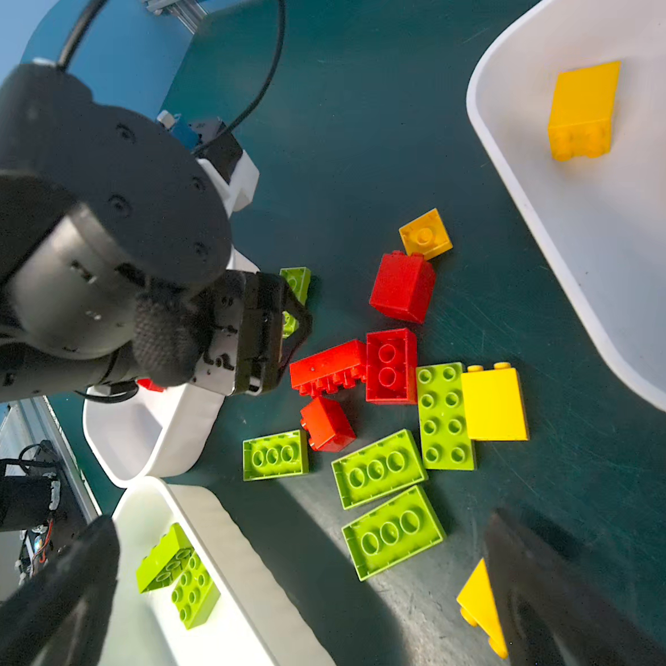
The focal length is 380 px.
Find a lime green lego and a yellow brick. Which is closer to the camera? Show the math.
Lime green lego: pixel (401, 529), depth ~ 24.9 cm
Yellow brick: pixel (423, 233), depth ~ 29.7 cm
Depths: 24.9 < 29.7
Closer: lime green lego
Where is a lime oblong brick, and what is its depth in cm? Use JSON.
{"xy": [276, 456], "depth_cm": 32.6}
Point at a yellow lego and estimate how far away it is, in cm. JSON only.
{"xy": [579, 126], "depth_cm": 23.3}
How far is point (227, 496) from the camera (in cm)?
35.5
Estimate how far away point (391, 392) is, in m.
0.277
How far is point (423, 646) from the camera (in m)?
0.231
